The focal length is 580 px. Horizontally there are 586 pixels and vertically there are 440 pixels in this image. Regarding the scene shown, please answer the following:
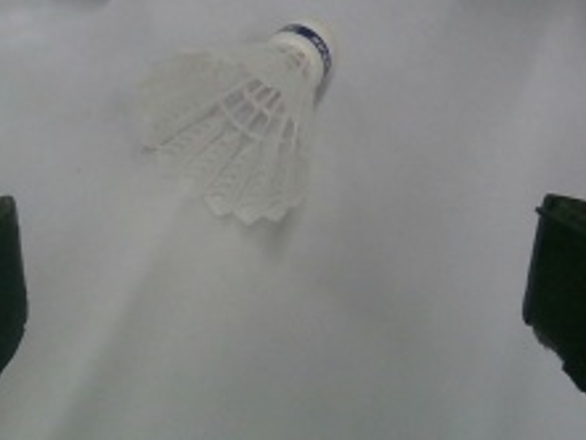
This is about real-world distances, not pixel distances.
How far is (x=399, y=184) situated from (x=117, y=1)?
0.440ft

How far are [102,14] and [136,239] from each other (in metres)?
0.093

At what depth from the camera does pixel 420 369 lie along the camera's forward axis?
215mm

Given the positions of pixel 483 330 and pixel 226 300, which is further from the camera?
pixel 483 330

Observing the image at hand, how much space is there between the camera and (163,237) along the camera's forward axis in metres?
0.198

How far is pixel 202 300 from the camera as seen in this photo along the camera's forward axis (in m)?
0.196

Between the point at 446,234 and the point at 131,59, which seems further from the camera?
the point at 446,234

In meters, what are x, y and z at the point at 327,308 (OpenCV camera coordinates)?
(0.011, 0.031, 0.210)

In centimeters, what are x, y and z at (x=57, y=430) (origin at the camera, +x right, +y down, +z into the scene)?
(-7.1, 6.4, 16.9)

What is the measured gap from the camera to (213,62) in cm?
22.3

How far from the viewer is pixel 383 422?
0.205 metres

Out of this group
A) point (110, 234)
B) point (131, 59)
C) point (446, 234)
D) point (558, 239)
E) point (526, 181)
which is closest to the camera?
point (558, 239)

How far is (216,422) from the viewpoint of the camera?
18.6 centimetres

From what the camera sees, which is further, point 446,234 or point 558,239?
point 446,234

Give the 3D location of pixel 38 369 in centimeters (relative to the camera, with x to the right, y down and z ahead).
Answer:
(-7.9, 4.7, 17.2)

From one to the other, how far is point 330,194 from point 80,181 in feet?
0.305

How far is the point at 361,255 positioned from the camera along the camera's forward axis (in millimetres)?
221

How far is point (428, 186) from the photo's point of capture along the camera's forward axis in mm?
240

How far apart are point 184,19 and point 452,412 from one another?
179 millimetres

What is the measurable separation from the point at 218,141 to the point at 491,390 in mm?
134

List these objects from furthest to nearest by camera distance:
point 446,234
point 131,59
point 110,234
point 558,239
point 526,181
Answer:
point 526,181, point 446,234, point 131,59, point 110,234, point 558,239

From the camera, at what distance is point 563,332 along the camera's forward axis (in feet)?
0.290

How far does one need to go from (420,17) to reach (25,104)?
177mm
